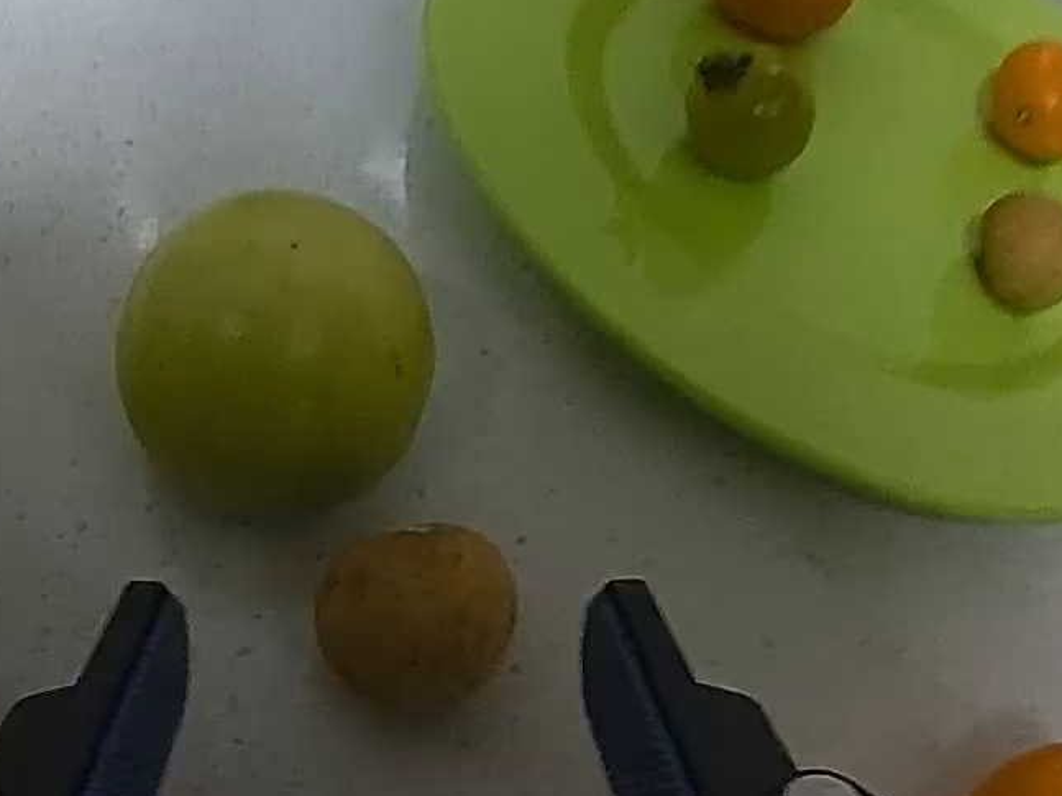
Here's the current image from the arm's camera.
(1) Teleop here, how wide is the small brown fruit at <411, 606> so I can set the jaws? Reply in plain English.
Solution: 2.7 centimeters
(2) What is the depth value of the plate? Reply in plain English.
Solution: Roughly 19.4 centimeters.
